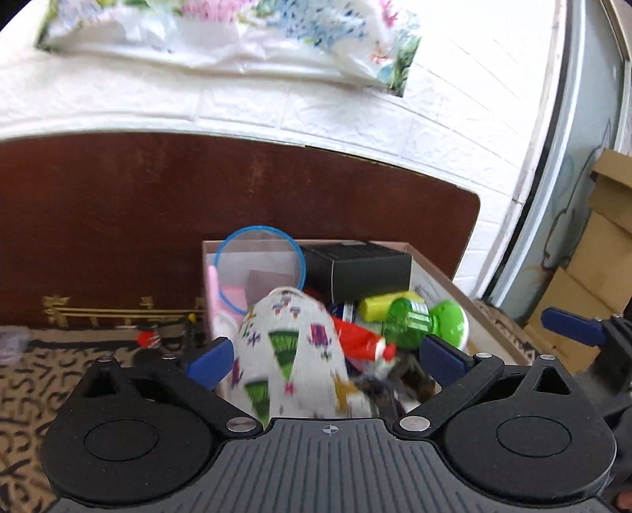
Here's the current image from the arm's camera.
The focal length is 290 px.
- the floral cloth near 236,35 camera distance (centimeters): 22
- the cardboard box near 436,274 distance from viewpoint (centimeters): 39
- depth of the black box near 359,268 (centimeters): 30
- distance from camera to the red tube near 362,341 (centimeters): 25
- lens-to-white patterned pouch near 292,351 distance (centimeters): 20
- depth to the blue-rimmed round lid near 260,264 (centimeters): 31
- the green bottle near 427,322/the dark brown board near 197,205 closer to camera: green bottle
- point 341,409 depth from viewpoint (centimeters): 18
